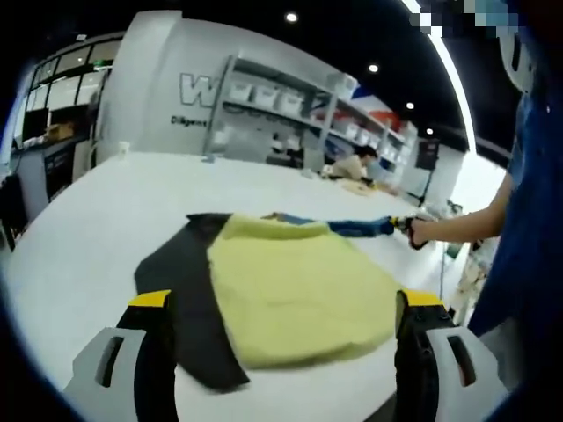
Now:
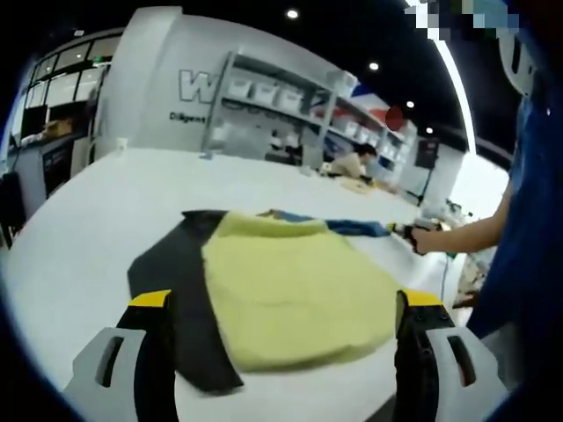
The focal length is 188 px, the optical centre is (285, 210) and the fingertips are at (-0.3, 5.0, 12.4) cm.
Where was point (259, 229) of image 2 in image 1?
[262, 232]
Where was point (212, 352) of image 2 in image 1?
[216, 350]
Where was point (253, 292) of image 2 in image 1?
[258, 292]
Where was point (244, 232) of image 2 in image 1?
[248, 234]
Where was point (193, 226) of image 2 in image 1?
[197, 229]
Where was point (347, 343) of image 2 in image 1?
[348, 341]
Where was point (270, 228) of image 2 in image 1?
[273, 230]
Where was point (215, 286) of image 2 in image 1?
[221, 286]
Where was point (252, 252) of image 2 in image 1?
[256, 254]
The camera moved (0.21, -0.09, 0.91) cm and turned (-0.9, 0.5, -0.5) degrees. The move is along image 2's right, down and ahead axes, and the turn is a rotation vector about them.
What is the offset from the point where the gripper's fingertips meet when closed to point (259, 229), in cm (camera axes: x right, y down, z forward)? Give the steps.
In image 1: (262, 232)
Lens distortion: small
Without the rotation = (262, 232) rotated by (0.9, -0.5, 0.5) degrees = (260, 229)
Disparity in x = 260 - 259 = 1 px, too small to triangulate
Depth by eye ~ 37.4 cm
Right of the camera ~ -5.3 cm
Down from the camera ~ 3.9 cm
Offset = (right, down, depth) - fingertips = (-5.3, 3.9, 37.4) - (-0.3, 5.0, 12.4) = (-5.0, -1.1, 25.0) cm
Between the fingers? no
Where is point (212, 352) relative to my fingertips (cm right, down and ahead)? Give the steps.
In image 1: (216, 350)
Lens distortion: too large to triangulate
Depth by eye ~ 14.3 cm
Right of the camera ~ -7.7 cm
Down from the camera ~ 14.9 cm
Offset = (right, down, depth) - fingertips = (-7.7, 14.9, 14.3) - (-0.3, 5.0, 12.4) = (-7.4, 9.9, 1.9) cm
Between the fingers? no
